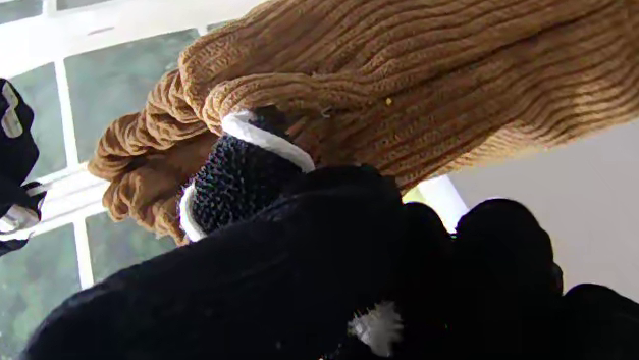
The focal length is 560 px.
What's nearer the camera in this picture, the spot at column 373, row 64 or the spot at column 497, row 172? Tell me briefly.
The spot at column 373, row 64.
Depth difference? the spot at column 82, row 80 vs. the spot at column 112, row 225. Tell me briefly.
It's 12.3 cm farther away.
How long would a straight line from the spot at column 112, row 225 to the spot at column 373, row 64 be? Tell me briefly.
Roughly 55.3 cm in a straight line.
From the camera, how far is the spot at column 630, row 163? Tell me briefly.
I'd say 30.8 cm.
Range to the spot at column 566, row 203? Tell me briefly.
About 39.4 cm.
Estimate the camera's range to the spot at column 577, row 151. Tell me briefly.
35.5 cm.
